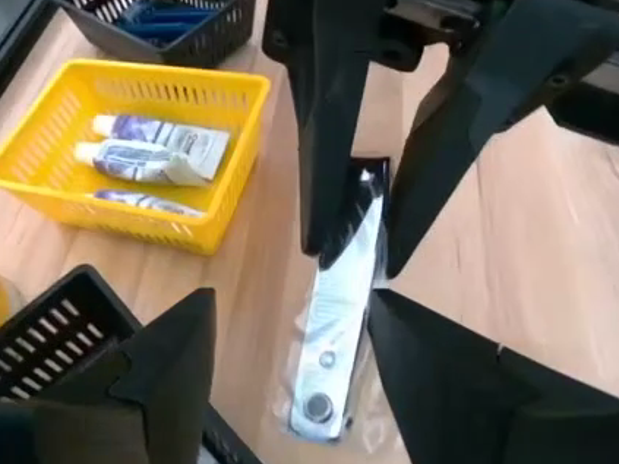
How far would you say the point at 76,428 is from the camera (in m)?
0.04

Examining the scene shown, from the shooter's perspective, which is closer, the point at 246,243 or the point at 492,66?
the point at 492,66

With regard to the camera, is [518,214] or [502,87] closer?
[502,87]

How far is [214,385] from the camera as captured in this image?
24.6 cm

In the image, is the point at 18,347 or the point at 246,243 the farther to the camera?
the point at 246,243

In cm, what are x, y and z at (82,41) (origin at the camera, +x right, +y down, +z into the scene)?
(-21.2, -17.8, 41.9)

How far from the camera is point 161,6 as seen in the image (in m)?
0.42

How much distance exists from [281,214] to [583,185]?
0.18m

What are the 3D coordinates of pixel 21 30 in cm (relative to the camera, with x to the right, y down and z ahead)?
(-26.4, -18.5, 40.2)

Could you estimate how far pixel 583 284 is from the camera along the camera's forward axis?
0.883 feet

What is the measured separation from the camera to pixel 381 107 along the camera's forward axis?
347 millimetres

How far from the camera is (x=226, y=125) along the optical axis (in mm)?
320

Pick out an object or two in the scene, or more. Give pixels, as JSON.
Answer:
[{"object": "clear wrapper", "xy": [344, 280]}]

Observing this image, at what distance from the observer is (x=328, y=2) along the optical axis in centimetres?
11.6

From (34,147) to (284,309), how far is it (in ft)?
0.63

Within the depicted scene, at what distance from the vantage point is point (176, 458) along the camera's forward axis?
7.2 cm

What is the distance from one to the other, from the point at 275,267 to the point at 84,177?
0.16 m

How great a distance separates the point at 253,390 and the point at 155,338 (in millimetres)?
179
